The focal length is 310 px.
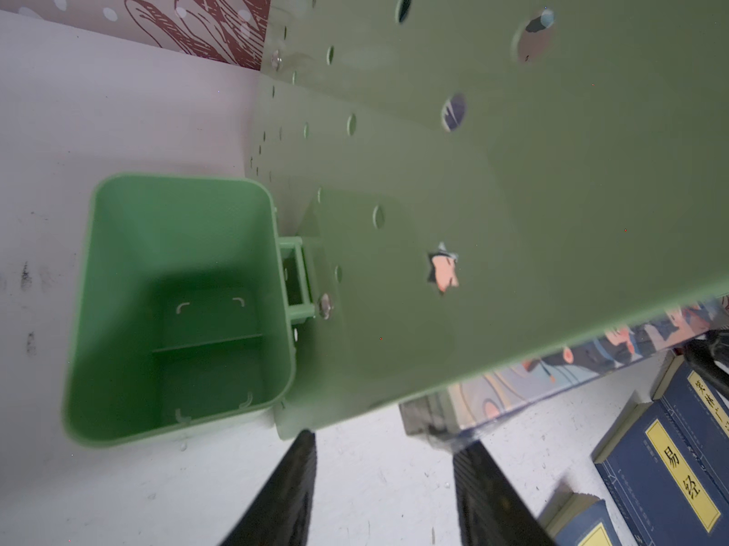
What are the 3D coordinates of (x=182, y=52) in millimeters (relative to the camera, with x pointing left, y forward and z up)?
(181, 316, 207)

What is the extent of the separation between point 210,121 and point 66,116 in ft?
0.305

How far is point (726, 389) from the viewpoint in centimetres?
15.8

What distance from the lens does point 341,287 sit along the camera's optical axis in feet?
0.326

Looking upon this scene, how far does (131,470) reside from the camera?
6.51 inches

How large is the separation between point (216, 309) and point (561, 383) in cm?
19.1

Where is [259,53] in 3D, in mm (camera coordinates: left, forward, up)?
(113, 335, 222)

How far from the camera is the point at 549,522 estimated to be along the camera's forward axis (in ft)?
0.786

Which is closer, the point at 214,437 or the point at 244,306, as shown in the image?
the point at 214,437

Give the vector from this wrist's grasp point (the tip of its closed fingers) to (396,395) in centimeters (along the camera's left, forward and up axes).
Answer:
(-0.2, -2.1, 2.2)

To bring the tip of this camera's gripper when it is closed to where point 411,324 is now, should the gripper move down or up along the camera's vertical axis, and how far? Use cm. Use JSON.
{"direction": "up", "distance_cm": 3.8}

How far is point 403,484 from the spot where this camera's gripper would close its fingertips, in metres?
0.145

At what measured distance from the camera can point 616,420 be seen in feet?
1.052

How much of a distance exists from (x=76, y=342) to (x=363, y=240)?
0.088 meters

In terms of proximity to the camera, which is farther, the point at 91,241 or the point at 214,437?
the point at 214,437

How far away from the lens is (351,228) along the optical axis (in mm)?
91

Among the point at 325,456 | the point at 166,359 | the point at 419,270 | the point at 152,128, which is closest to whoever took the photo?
the point at 419,270

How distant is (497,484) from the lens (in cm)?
6.9

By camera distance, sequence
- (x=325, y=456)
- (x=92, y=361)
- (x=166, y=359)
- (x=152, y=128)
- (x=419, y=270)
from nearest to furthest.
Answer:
1. (x=419, y=270)
2. (x=92, y=361)
3. (x=166, y=359)
4. (x=325, y=456)
5. (x=152, y=128)

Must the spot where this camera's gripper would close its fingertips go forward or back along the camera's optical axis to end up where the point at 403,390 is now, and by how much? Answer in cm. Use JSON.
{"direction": "back", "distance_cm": 2.4}

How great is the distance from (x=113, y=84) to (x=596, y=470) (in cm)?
52.8

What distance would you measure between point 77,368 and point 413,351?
98mm

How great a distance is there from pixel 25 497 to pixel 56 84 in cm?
25.2

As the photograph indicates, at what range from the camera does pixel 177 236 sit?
0.510ft

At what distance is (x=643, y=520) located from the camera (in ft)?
0.869

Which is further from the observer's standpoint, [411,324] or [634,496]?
[634,496]

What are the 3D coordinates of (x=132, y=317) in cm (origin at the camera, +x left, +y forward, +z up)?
(10.1, 14.2, -1.8)
